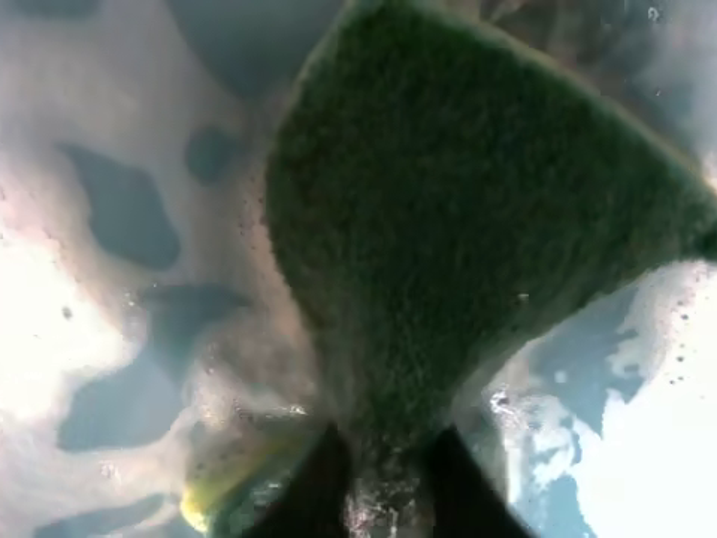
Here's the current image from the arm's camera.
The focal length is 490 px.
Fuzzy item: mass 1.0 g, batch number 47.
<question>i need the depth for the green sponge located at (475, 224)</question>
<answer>That's 7.4 centimetres.</answer>
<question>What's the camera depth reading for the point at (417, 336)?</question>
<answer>Approximately 7.9 centimetres.</answer>
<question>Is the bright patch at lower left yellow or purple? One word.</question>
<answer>Yellow</answer>
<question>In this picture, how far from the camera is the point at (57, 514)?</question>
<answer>It's about 11.6 centimetres away.</answer>
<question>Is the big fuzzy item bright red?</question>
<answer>No, the big fuzzy item is dark green.</answer>
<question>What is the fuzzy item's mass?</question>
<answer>1.0 g</answer>
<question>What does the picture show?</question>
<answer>A blurry close-up of a dark green, fuzzy-looking item over a pale, shiny surface with blue-grey blotches, with dark shapes and a bit of yellow at the bottom.</answer>
